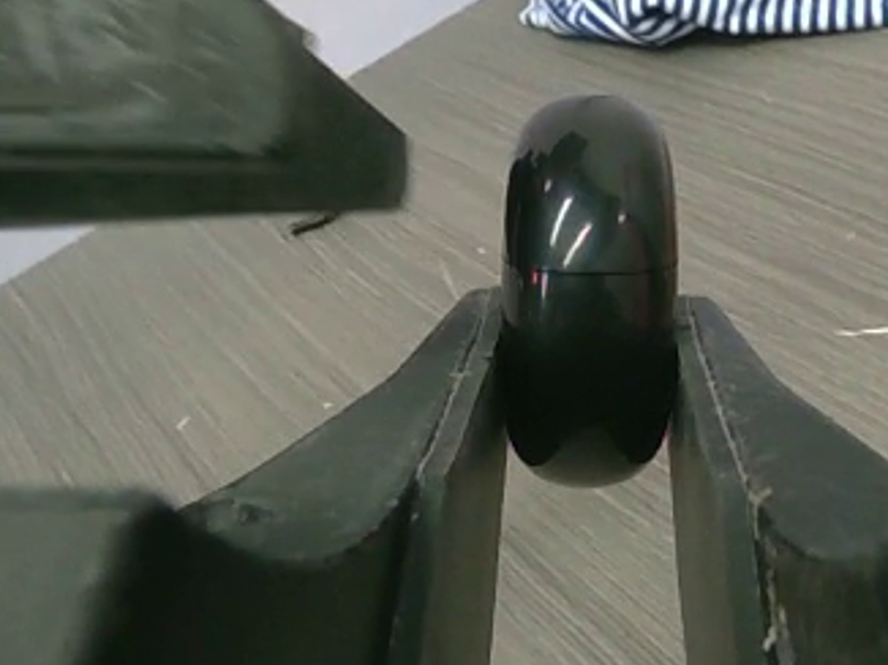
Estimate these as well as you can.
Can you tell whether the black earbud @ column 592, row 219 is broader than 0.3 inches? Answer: Yes.
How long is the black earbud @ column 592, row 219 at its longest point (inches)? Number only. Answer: 1.8
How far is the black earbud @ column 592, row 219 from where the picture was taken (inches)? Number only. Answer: 4.6
